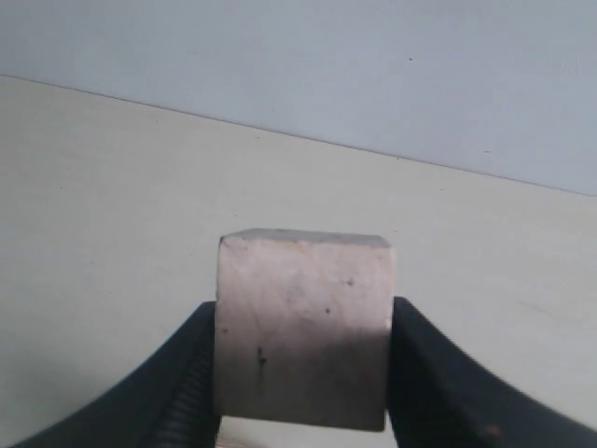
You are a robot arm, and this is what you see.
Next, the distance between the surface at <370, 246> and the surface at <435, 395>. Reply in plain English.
roughly 3.1 cm

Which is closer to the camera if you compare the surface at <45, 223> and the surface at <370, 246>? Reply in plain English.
That would be the surface at <370, 246>.

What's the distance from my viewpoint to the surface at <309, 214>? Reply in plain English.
The depth is 55.7 cm.

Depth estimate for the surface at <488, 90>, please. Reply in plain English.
That's 42.9 cm.

